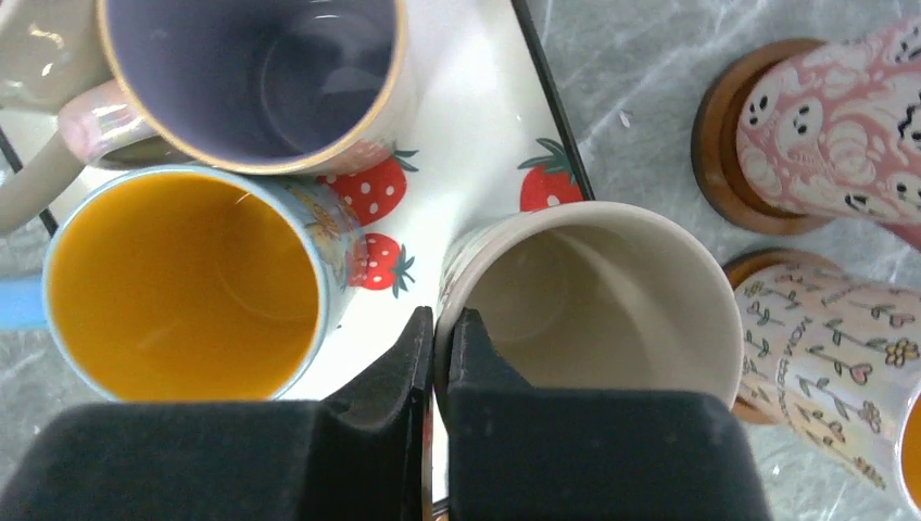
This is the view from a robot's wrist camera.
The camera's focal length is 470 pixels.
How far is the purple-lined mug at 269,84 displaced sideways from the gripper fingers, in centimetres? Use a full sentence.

Seen from the wrist camera, the purple-lined mug at 269,84 is offset from the fingertips by 9.6 cm left.

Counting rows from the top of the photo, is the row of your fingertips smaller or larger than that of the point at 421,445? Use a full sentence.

The row number is smaller for the fingertips.

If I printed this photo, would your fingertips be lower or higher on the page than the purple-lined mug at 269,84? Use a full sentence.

The fingertips are lower in the photo.

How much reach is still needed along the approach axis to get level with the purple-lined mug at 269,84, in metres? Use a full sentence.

The gripper's remaining advance to be level with the purple-lined mug at 269,84 is 0.139 m.

